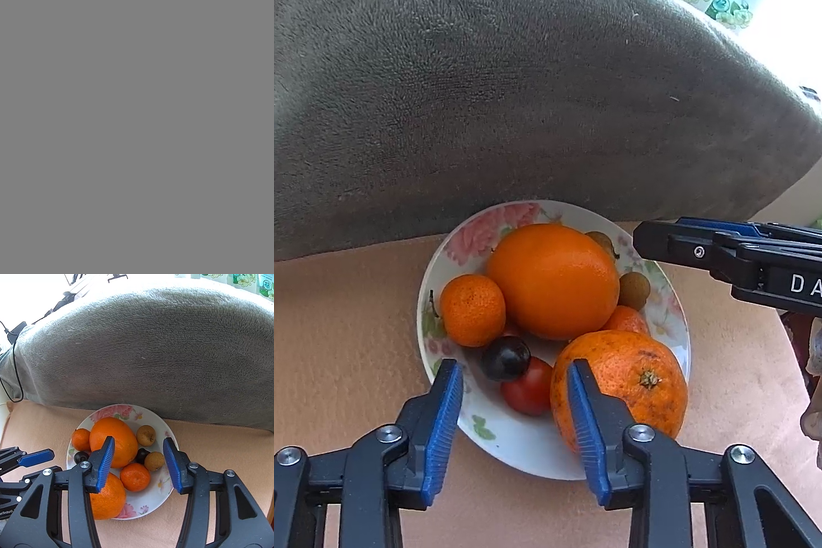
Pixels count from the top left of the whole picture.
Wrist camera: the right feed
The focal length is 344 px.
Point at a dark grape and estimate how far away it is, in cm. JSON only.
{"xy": [505, 356], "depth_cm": 16.4}
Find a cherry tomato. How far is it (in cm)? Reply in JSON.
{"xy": [528, 392], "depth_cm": 17.1}
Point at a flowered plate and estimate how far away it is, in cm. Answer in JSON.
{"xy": [523, 454], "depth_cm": 15.3}
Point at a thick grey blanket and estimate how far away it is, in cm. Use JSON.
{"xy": [410, 104], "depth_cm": 11.2}
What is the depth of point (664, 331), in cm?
22.0
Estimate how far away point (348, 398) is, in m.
0.163
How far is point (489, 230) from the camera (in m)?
0.214
